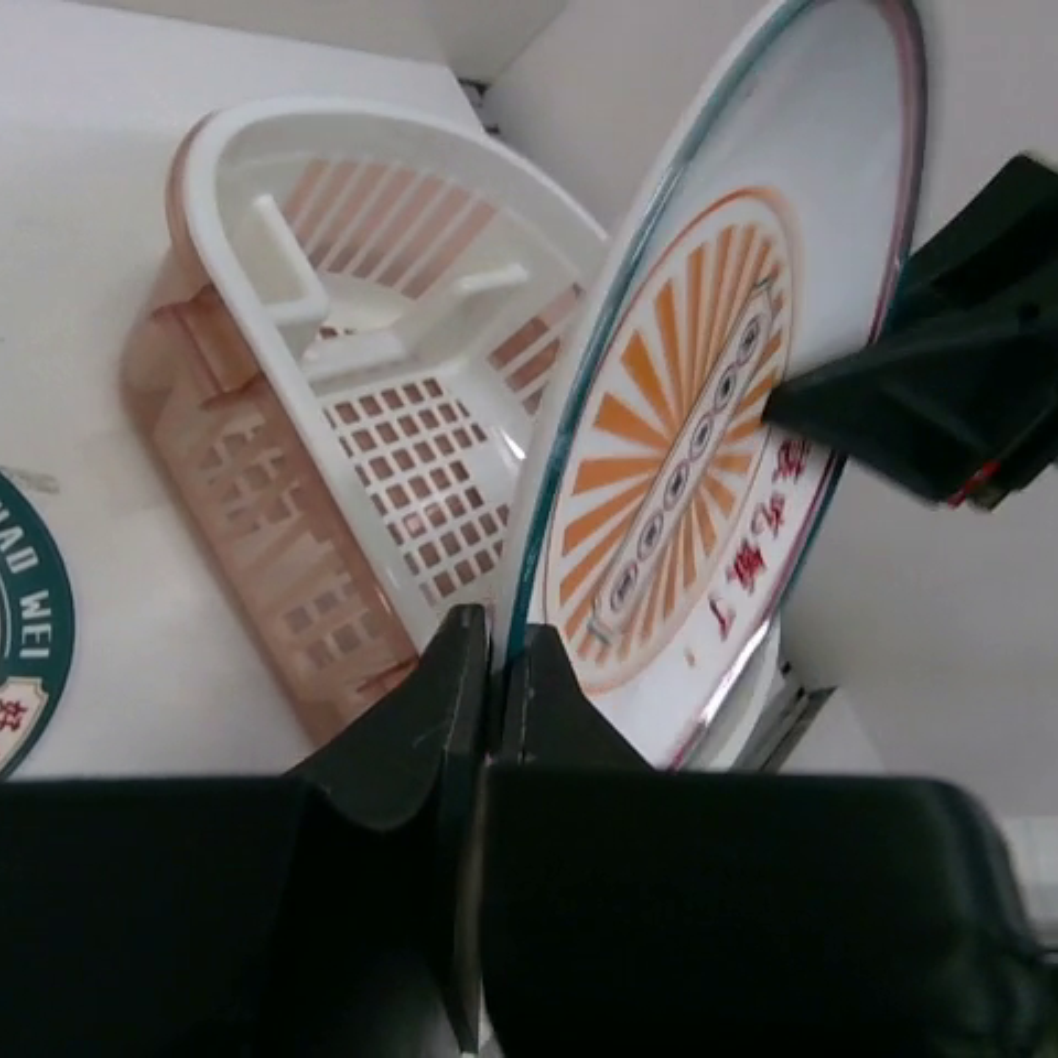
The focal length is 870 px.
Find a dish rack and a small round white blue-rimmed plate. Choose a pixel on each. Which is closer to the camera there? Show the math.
Dish rack: at (344, 351), depth ≈ 56.0 cm
Small round white blue-rimmed plate: at (666, 516), depth ≈ 21.4 cm
Comparison: 21.4 < 56.0
Answer: small round white blue-rimmed plate
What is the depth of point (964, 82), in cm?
67.8
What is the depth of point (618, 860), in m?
0.032
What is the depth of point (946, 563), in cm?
79.9
